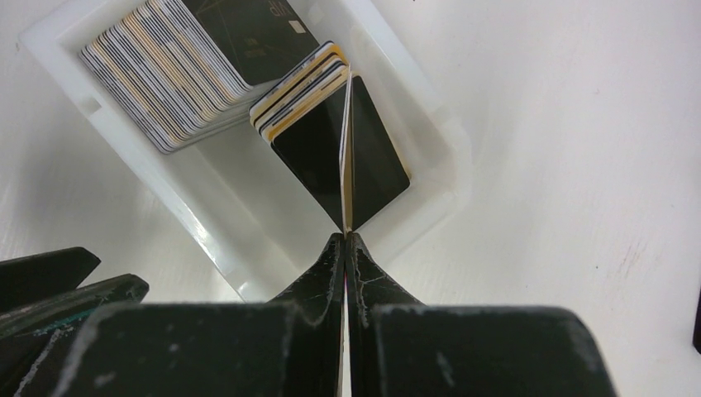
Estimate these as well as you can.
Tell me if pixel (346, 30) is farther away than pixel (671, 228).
No.
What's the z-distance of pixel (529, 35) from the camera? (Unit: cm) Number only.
23.7
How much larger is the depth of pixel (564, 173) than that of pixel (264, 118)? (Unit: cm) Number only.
7.8
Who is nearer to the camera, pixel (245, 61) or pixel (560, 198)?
pixel (245, 61)
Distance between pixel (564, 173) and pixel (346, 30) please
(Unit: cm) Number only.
18.3
